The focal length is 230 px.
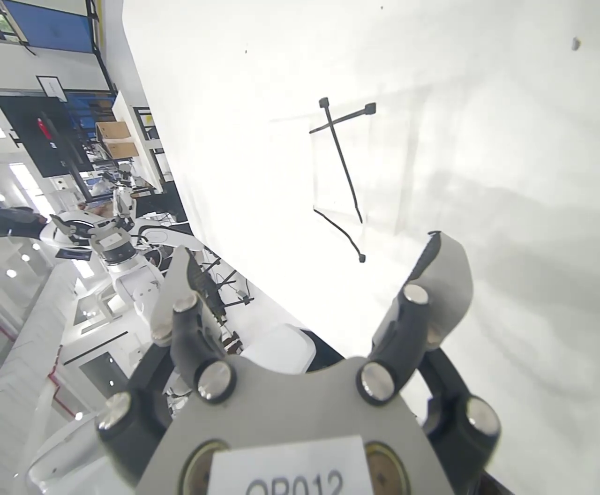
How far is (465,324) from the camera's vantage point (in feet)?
0.48

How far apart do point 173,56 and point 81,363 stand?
20.841 ft

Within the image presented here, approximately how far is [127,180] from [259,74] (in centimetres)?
162.0

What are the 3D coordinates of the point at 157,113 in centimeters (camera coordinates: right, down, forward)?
(-38.9, -33.0, 55.2)

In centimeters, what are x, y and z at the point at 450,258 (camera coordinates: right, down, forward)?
(6.1, 0.9, 8.7)

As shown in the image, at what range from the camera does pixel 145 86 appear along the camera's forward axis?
1.799 feet

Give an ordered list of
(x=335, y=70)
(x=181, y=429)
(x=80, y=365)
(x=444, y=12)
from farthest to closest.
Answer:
1. (x=80, y=365)
2. (x=335, y=70)
3. (x=444, y=12)
4. (x=181, y=429)

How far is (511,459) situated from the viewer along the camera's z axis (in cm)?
15.5

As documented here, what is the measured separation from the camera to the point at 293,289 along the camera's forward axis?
1.051ft

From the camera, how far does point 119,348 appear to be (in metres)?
4.46

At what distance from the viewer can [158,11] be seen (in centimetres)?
33.2

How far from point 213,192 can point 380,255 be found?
0.38 meters

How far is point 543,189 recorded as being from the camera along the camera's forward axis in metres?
0.10

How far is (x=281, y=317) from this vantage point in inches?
93.36

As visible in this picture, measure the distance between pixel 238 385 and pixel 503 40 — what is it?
0.562 feet

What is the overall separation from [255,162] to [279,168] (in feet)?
0.17

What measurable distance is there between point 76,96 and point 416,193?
5.96m

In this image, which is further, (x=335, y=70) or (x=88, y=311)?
(x=88, y=311)

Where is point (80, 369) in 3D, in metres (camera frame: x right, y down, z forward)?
(-4.480, 2.644, 4.125)

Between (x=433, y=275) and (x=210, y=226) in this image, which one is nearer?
(x=433, y=275)

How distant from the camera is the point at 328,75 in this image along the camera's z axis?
0.16 m

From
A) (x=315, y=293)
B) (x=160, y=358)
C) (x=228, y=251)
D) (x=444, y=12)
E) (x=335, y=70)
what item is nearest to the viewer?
(x=160, y=358)

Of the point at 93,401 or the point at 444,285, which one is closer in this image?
the point at 444,285
